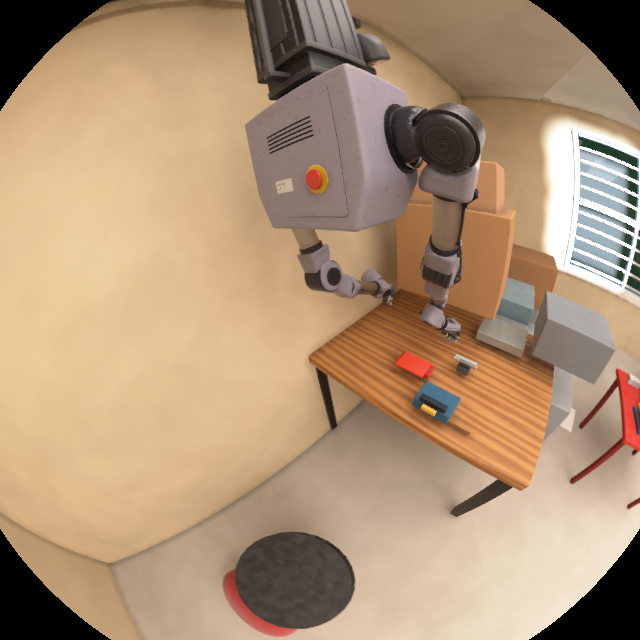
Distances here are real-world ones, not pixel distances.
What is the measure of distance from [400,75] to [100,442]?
250.6 cm

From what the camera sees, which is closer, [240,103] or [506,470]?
[506,470]

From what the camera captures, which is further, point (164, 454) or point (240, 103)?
point (164, 454)

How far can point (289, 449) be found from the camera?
1.288 meters

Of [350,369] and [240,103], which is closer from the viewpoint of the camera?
[240,103]

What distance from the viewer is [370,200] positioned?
0.936 feet

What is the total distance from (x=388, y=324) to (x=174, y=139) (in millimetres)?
1242

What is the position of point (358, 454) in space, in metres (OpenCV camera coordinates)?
(0.254, 0.887, 1.327)

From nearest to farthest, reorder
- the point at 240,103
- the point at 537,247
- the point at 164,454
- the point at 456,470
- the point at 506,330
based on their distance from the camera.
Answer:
1. the point at 240,103
2. the point at 164,454
3. the point at 506,330
4. the point at 456,470
5. the point at 537,247

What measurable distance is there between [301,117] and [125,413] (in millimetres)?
979

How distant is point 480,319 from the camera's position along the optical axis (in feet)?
3.593

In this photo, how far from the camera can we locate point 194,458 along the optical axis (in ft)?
2.709

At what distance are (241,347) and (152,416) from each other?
457 mm

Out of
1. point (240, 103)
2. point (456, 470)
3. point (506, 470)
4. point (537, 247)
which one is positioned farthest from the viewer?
point (537, 247)

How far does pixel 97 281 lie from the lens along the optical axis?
42.5cm

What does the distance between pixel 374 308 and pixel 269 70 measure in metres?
1.272

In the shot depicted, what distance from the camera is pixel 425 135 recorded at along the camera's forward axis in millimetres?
213

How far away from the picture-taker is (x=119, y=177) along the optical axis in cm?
36.8

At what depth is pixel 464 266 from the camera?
2.508 feet

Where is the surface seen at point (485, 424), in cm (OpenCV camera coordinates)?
(59.4, 37.5, 61.8)

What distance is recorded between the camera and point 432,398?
2.199 ft

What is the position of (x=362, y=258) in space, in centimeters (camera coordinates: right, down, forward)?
(21.9, -31.6, 114.3)

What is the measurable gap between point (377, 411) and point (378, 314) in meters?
0.772
